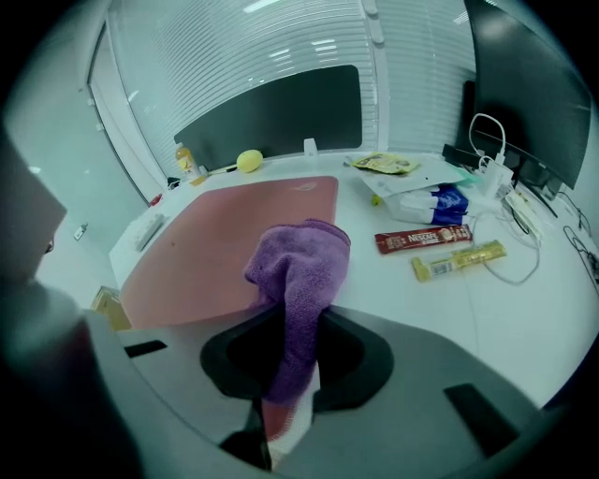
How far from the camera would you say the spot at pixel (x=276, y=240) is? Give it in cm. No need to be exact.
It's 12 cm away.
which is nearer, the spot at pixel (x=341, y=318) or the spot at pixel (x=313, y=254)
The spot at pixel (x=341, y=318) sits closer.
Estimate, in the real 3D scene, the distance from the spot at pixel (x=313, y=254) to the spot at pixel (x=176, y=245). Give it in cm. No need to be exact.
Straight line: 30 cm.
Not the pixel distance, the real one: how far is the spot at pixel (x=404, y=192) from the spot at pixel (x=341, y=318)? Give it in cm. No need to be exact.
My estimate is 16 cm.
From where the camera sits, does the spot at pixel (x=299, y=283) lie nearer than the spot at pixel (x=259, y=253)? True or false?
True
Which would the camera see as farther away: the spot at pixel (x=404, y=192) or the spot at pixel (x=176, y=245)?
Looks like the spot at pixel (x=176, y=245).
